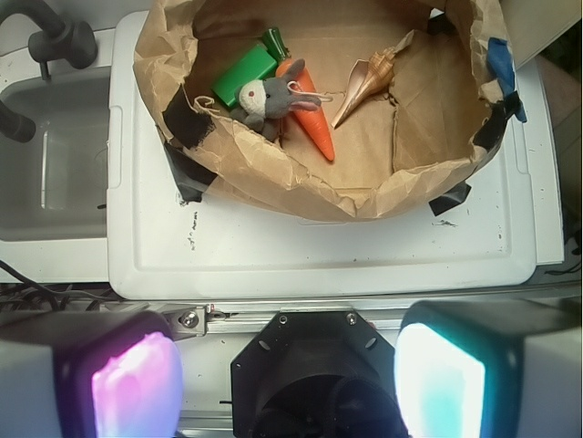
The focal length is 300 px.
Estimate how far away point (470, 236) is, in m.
0.279
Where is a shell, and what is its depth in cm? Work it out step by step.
Pixel: (368, 82)
Opposite edges: (350, 72), (370, 96)
Apparent span = sqrt((370 - 350)^2 + (96 - 72)^2) = 31 px
True span: about 2.9 cm
Depth = focal length * true span / apparent span = 300 * 2.9 / 31 = 28.1 cm
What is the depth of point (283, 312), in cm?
27.2
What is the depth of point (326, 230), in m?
0.283
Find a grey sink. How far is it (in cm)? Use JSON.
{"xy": [46, 174], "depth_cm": 36.5}
